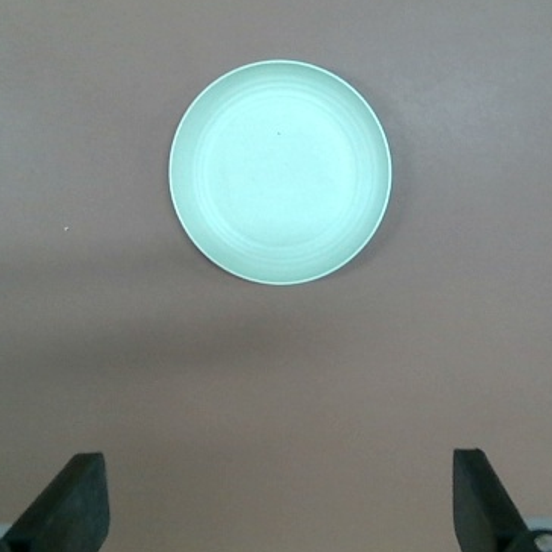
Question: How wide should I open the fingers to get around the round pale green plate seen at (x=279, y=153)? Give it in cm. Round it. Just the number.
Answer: 22

